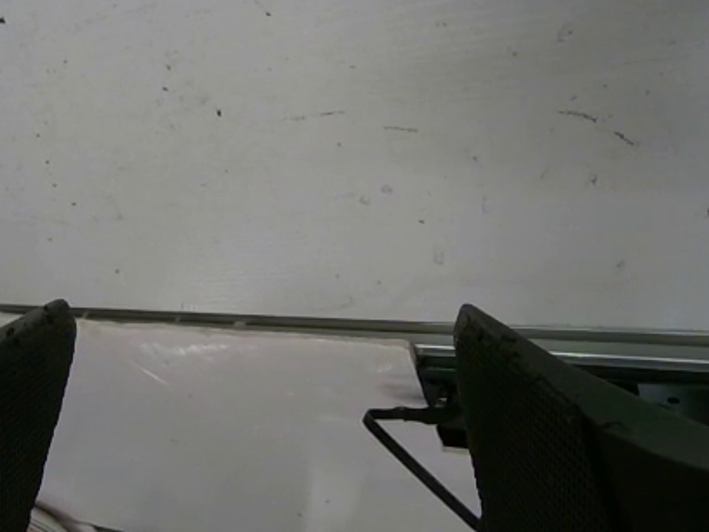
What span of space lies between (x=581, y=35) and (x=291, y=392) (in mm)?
348

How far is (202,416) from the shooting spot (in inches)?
23.97

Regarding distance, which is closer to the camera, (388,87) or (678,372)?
(388,87)

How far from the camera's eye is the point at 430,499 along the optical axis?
0.599 m

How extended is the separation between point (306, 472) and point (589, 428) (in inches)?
22.70

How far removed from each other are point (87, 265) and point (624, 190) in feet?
1.199

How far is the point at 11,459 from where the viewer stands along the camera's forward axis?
4.43 inches

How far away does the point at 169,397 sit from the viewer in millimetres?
603

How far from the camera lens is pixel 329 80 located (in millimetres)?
322

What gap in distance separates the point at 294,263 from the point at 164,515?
0.570m

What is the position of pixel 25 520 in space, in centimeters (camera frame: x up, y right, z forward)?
(-4.7, -6.0, 12.0)

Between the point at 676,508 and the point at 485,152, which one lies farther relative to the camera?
the point at 485,152

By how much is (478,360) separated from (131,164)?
321mm

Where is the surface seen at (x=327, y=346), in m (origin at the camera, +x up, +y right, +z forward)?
(-0.055, -0.019, 0.473)

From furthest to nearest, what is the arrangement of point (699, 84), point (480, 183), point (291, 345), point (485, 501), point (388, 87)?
1. point (291, 345)
2. point (480, 183)
3. point (388, 87)
4. point (699, 84)
5. point (485, 501)

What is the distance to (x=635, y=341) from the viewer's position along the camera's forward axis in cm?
39.9

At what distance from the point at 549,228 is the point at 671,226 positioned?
0.054 m

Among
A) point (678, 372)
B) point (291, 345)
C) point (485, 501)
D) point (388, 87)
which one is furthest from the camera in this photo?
point (291, 345)

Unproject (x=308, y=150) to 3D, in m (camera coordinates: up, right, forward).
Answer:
(0.061, -0.025, 0.356)

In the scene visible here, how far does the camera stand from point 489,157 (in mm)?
330

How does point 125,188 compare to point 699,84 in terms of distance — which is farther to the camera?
point 125,188

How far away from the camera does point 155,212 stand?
42.7 cm

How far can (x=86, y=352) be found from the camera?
585 millimetres
